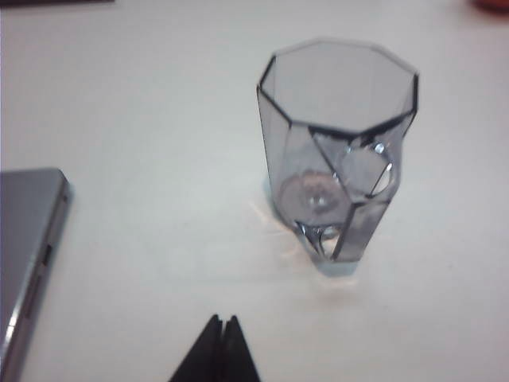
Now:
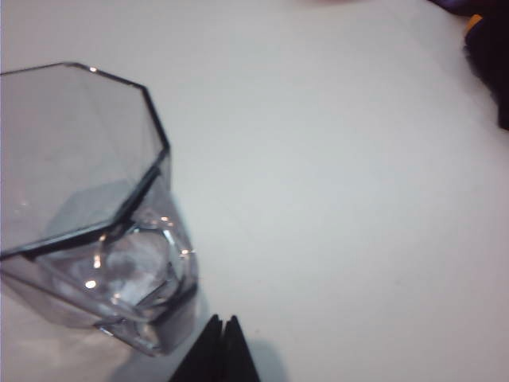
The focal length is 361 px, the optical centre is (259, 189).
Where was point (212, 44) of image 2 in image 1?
[393, 49]
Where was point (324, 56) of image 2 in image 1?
[497, 63]
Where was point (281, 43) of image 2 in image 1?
[456, 51]
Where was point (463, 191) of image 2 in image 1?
out of view
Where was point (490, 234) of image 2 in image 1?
out of view
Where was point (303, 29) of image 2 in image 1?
[476, 40]
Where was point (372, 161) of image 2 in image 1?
out of view
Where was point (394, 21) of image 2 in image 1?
out of view
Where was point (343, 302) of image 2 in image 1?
out of view
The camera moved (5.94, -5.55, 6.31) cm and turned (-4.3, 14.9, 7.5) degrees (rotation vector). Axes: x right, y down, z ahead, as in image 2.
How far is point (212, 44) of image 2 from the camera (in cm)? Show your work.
Match in image 1: (393, 49)
Lens distortion: small
With the camera's turn undone = (393, 49) rotated by (4.3, -14.9, -7.5) degrees = (276, 15)
Disparity in x = 276 - 212 = 64 px
Pixels from centre = 276 - 259 = 17 px
Depth = (focal length * move right - pixels from centre * move ahead) / disparity = (361 * 5.94 - 17 * 6.31) / 64 = (2144.34 - 107.27) / 64 = 2037.07 / 64 = 31.8 cm
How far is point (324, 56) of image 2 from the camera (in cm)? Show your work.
Match in image 1: (497, 63)
Lens distortion: small
With the camera's turn undone = (497, 63) rotated by (4.3, -14.9, -7.5) degrees = (367, 27)
Disparity in x = 367 - 324 = 43 px
Pixels from centre = 367 - 259 = 108 px
Depth = (focal length * move right - pixels from centre * move ahead) / disparity = (361 * 5.94 - 108 * 6.31) / 43 = (2144.34 - 681.48) / 43 = 1462.86 / 43 = 34.0 cm
